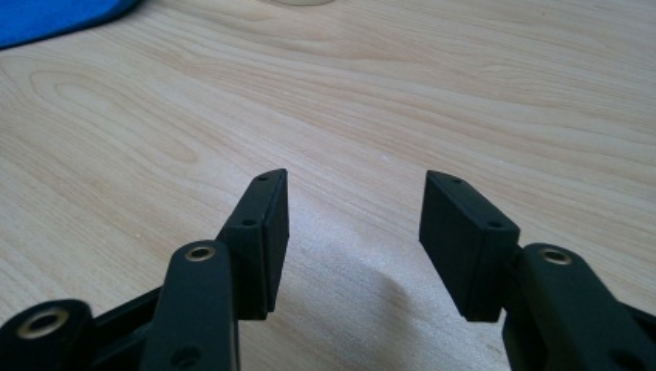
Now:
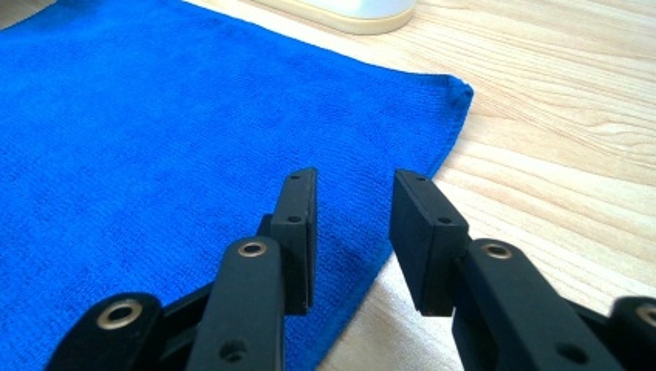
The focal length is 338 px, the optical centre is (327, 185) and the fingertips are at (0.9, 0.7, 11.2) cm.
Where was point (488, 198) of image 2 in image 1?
[398, 114]
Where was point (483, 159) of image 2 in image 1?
[396, 90]
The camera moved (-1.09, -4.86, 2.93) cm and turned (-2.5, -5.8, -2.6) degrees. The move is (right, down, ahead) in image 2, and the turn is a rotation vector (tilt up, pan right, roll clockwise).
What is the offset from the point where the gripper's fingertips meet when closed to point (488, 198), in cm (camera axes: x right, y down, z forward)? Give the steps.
Match in image 1: (398, 114)
Lens distortion: small
With the camera's turn undone = (398, 114) rotated by (2.5, 5.8, 2.6) degrees = (439, 100)
Disparity in y = 100 - 198 = -98 px
Pixels from centre = 100 - 185 = -85 px
Depth = (focal length × move down - pixels from centre × move ahead) / disparity = (338 × (-4.86) - (-85) × 2.93) / (-98) = (-1642.68 - (-249.05)) / (-98) = -1393.63 / (-98) = 14.2 cm
Right of the camera = (x - centre x) × depth / focal length = (488 - 327) × 14.2 / 338 = 6.8 cm
Down from the camera = (y - centre y) × depth / focal length = (198 - 185) × 14.2 / 338 = 0.5 cm
Offset = (right, down, depth) - fingertips = (6.8, 0.5, 14.2) - (0.9, 0.7, 11.2) = (5.9, -0.2, 3.0) cm
Between the fingers? no
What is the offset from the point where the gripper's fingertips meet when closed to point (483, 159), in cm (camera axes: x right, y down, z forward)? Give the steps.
Match in image 1: (396, 90)
Lens distortion: small
With the camera's turn undone = (396, 90) rotated by (2.5, 5.8, 2.6) degrees = (439, 75)
Disparity in y = 75 - 159 = -84 px
Pixels from centre = 75 - 185 = -110 px
Depth = (focal length × move down - pixels from centre × move ahead) / disparity = (338 × (-4.86) - (-110) × 2.93) / (-84) = (-1642.68 - (-322.3)) / (-84) = -1320.38 / (-84) = 15.7 cm
Right of the camera = (x - centre x) × depth / focal length = (483 - 327) × 15.7 / 338 = 7.2 cm
Down from the camera = (y - centre y) × depth / focal length = (159 - 185) × 15.7 / 338 = -1.2 cm
Offset = (right, down, depth) - fingertips = (7.2, -1.2, 15.7) - (0.9, 0.7, 11.2) = (6.3, -1.9, 4.5) cm
Between the fingers? no
